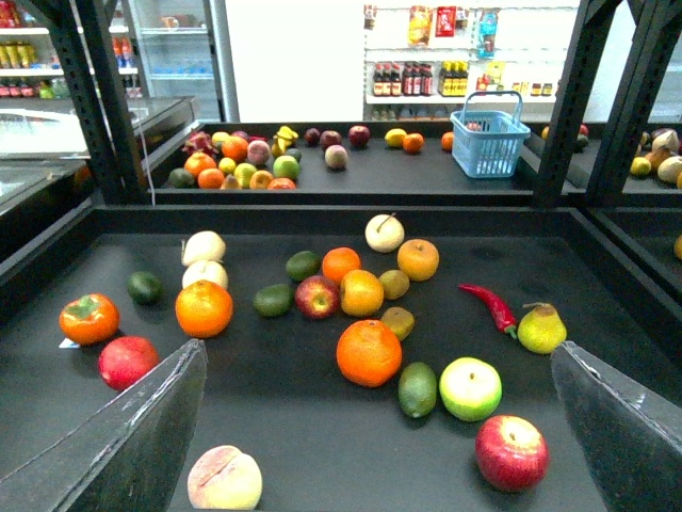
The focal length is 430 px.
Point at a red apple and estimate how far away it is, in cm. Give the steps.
Position in the image: (513, 452)
Edge pixels: (475, 453), (548, 453)
Size in pixels = 548 - 475 = 73 px
Actual size: about 8.1 cm
Distance from the camera = focal length * actual size / size in pixels = 430 * 8.1 / 73 = 47.7 cm
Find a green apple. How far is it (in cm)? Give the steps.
Position in the image: (470, 384)
Edge pixels: (470, 357), (470, 420)
Size in pixels = 420 - 357 = 63 px
Actual size: about 8.6 cm
Distance from the camera = focal length * actual size / size in pixels = 430 * 8.6 / 63 = 58.7 cm
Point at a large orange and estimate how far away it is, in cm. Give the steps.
Position in the image: (368, 349)
Edge pixels: (345, 330), (391, 377)
Size in pixels = sqrt((391 - 345)^2 + (377 - 330)^2) = 66 px
Actual size: about 9.7 cm
Distance from the camera = focal length * actual size / size in pixels = 430 * 9.7 / 66 = 63.2 cm
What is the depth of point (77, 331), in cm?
69.6
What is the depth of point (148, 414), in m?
0.077
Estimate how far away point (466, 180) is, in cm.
140.2
